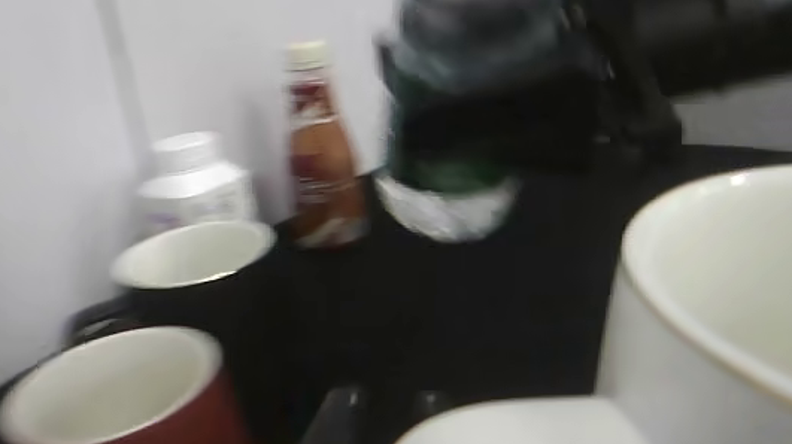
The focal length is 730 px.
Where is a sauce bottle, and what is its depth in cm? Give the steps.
Location: (318, 143)
Edge pixels: (318, 42), (331, 246)
Apparent size = √((331 − 318)² + (246 − 42)²) = 204 px
True size ≈ 16.2 cm
Depth = focal length × true size ÷ apparent size = 730 × 16.2 ÷ 204 = 58.0 cm
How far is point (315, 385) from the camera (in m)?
0.417
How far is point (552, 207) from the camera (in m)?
0.619
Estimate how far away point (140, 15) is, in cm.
56.0
